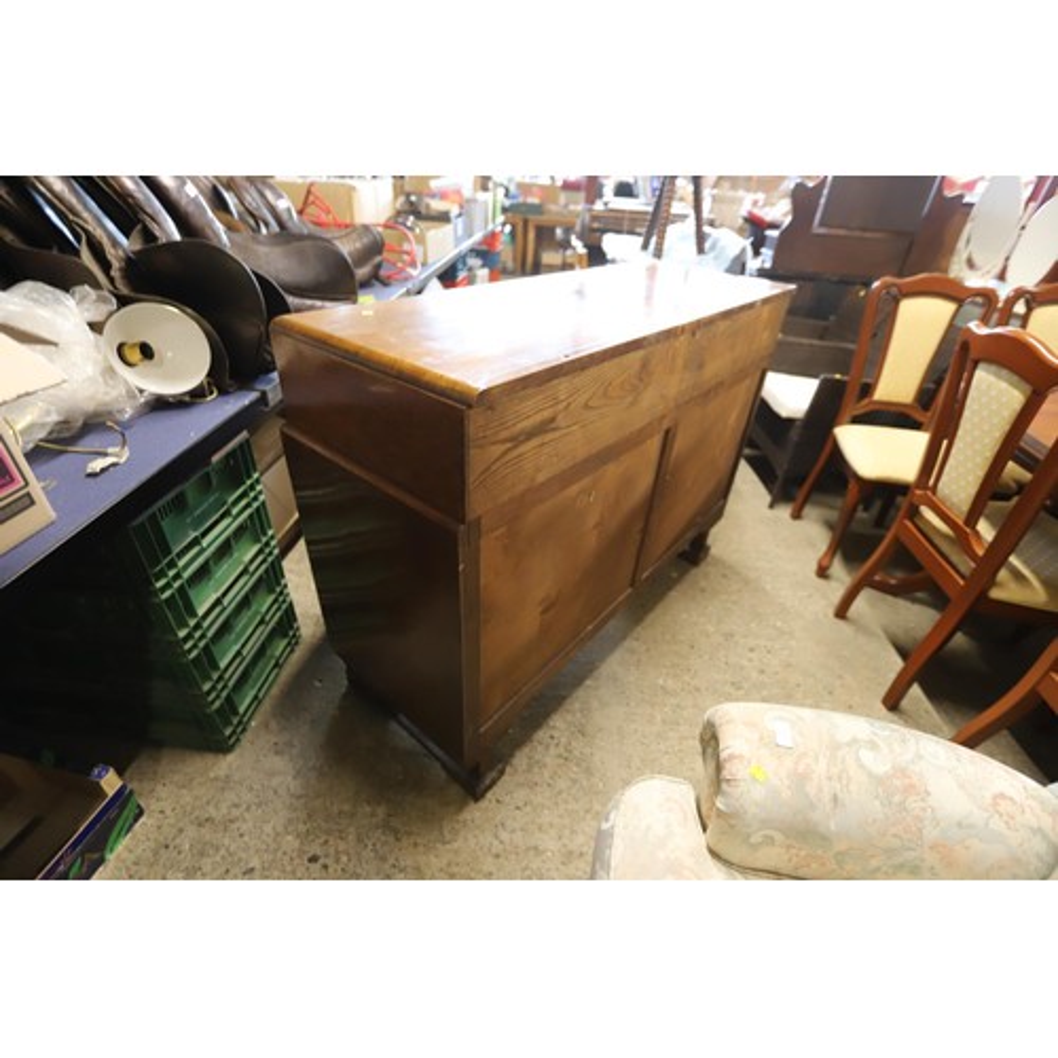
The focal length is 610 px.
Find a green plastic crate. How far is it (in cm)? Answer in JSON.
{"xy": [197, 506], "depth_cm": 136.5}
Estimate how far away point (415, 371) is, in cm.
97.4
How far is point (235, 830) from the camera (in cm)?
144.9
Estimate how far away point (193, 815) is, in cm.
146.7
